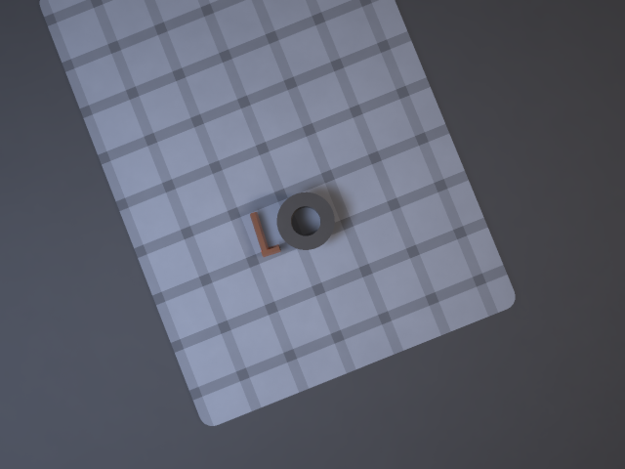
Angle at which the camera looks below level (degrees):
89
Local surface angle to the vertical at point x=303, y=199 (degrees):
90
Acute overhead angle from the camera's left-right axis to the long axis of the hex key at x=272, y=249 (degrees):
72
